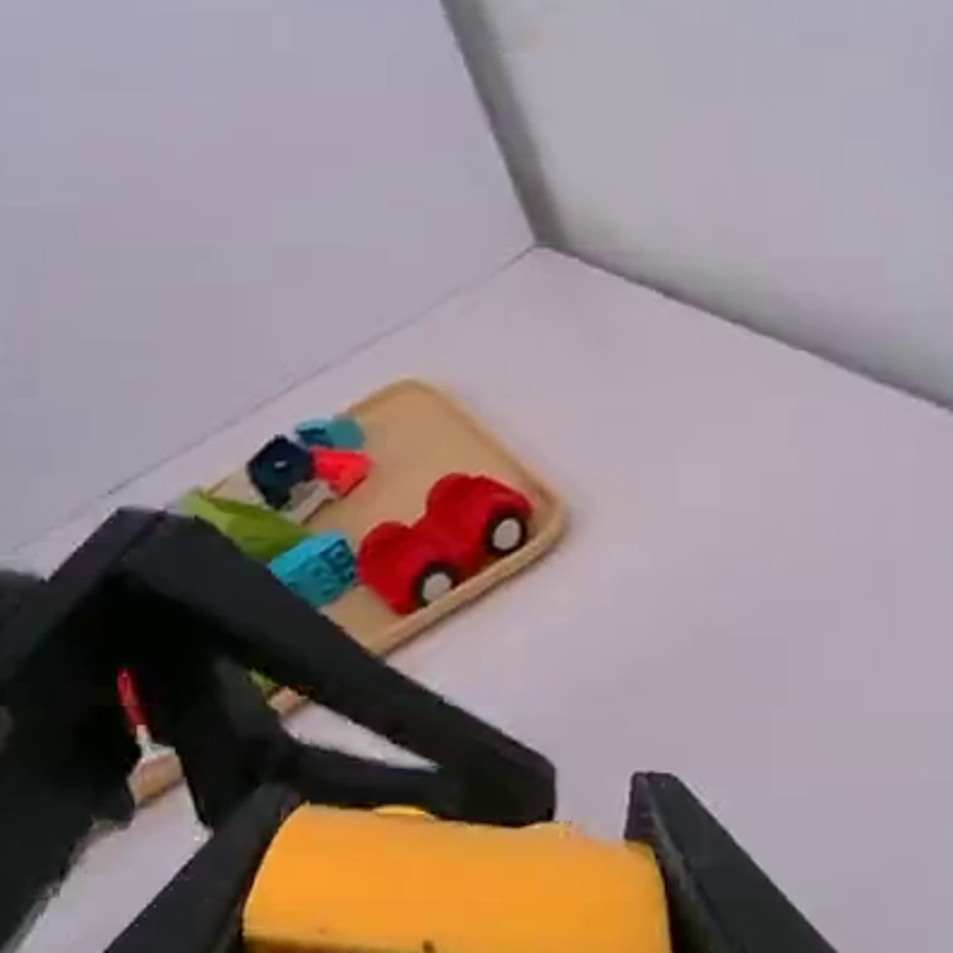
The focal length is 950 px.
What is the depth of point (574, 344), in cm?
68.8
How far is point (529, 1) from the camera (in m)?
0.697
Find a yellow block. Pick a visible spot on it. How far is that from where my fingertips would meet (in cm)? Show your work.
Where the fingertips would meet: at (473, 831), depth ≈ 9.5 cm
Yellow block: at (459, 889), depth ≈ 7.2 cm
Forward = object depth - fingertip depth = 7.2 - 9.5 = -2.3 cm
Right of the fingertips ≈ -0.1 cm
Down from the fingertips ≈ -0.4 cm
Total distance = √(forward² + right² + down²) = √((-2.3)² + (-0.1)² + (-0.4)²) = 2.3 cm
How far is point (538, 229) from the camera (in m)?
0.876
